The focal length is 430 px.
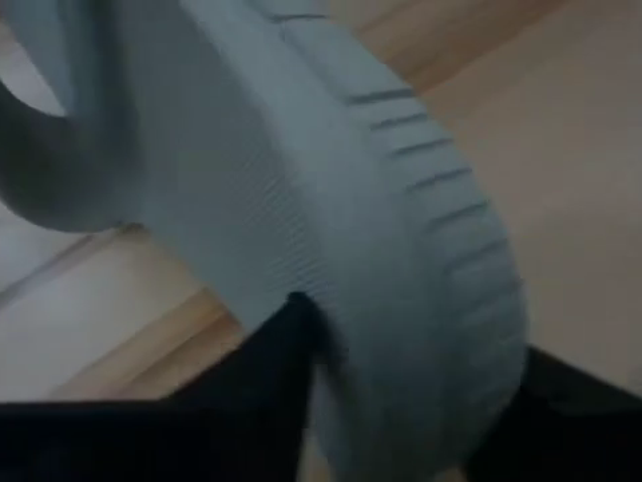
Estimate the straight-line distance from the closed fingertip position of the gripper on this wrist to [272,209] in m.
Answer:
0.04

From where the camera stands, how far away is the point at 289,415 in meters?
0.07

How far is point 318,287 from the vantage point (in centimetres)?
8.3

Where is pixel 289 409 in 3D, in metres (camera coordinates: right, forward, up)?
(-0.005, 0.074, -0.029)

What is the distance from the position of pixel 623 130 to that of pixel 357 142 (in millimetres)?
128

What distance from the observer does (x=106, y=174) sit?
0.15 m

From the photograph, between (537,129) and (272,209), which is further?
(537,129)

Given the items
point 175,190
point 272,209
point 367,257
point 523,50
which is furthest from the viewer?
point 523,50

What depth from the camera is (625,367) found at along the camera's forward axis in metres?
0.11

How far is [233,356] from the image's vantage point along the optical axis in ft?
0.24

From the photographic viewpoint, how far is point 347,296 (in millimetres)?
67

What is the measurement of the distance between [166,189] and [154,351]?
0.05m

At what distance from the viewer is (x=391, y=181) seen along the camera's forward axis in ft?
0.21

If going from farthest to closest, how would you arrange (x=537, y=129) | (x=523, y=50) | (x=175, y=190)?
(x=523, y=50) → (x=537, y=129) → (x=175, y=190)

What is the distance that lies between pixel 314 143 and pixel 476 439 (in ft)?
0.18

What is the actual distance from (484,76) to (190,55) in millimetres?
124

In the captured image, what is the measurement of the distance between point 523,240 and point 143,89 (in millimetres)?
120

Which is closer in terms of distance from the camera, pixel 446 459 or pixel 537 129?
pixel 446 459

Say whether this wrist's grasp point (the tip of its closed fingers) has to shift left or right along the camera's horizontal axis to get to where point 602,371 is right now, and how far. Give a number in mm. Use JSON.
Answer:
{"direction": "right", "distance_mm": 61}

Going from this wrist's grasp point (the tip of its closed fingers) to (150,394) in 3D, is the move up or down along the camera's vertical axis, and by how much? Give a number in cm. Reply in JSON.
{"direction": "down", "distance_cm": 2.7}

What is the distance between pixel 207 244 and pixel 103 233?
2.67 inches

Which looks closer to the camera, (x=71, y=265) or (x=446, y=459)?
(x=446, y=459)

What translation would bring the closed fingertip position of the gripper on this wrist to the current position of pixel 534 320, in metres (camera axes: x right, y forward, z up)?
(0.048, 0.011, -0.002)

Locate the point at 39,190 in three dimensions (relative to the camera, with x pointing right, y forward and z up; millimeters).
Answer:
(-98, 151, 17)

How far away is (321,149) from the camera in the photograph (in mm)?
69

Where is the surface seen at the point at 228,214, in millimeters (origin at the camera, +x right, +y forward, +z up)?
(-23, 109, 6)

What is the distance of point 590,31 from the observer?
17.2 centimetres
